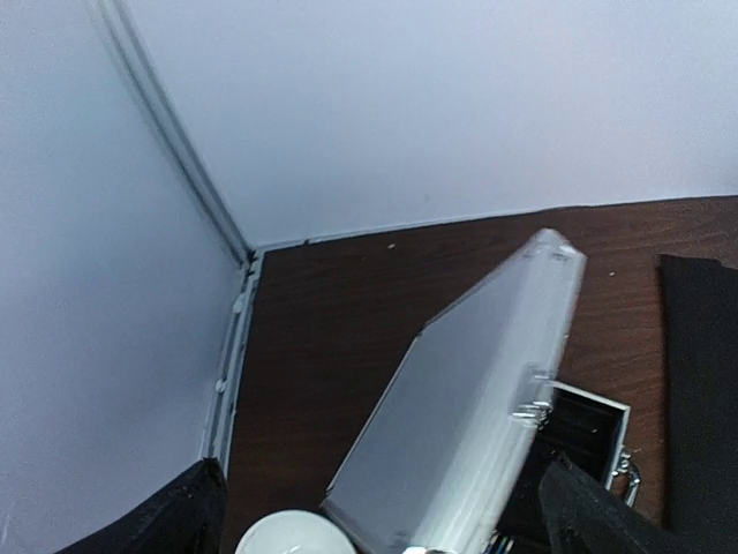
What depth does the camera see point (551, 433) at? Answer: Approximately 13.3 in.
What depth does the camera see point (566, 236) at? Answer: Approximately 20.0 in.
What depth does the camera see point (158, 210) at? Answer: Approximately 16.9 in.
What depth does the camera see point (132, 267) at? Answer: Approximately 14.7 in.
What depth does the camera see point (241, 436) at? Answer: Approximately 16.1 in.
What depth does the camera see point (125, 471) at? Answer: Approximately 11.8 in.
